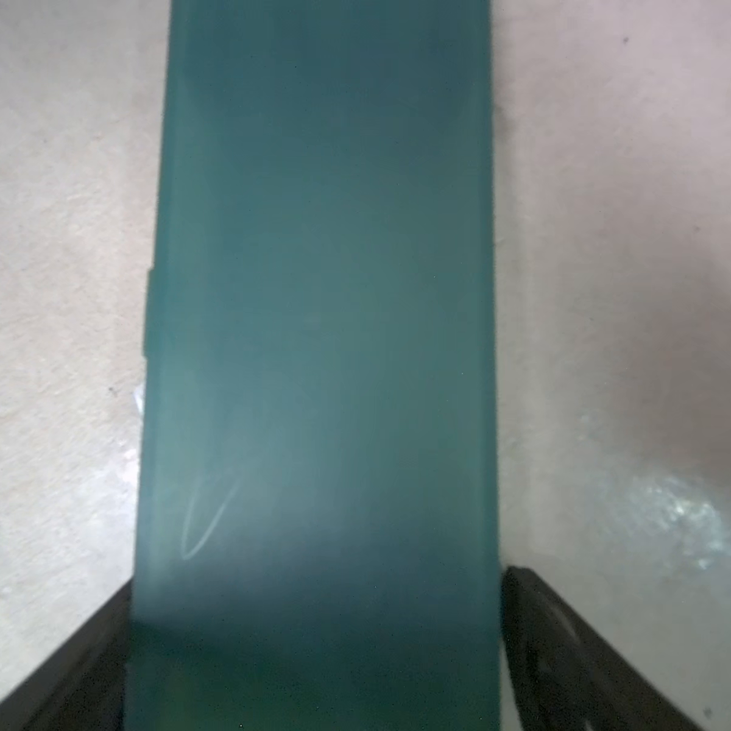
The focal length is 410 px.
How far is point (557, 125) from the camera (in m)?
0.108
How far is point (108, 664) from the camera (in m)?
0.076
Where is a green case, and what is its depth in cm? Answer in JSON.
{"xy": [342, 100], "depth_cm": 10.8}
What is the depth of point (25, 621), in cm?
10.4
